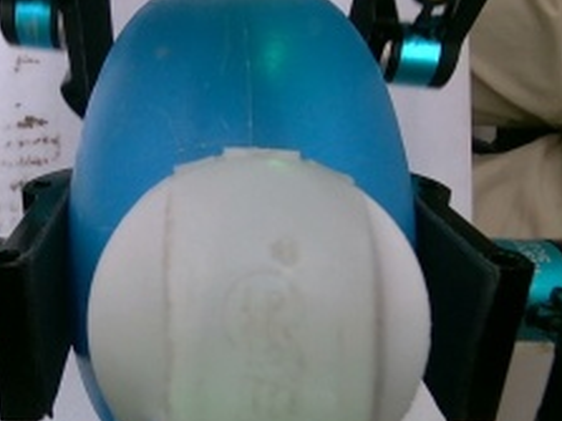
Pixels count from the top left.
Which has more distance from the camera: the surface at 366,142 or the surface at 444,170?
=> surface at 444,170
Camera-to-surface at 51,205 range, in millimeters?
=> 88
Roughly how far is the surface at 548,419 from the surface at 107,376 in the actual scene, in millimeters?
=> 58
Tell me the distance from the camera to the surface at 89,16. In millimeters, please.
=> 132
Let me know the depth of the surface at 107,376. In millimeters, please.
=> 65
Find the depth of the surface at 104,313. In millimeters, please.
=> 64
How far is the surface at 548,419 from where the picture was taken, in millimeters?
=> 79
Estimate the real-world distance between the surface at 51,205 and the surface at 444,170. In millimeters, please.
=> 260
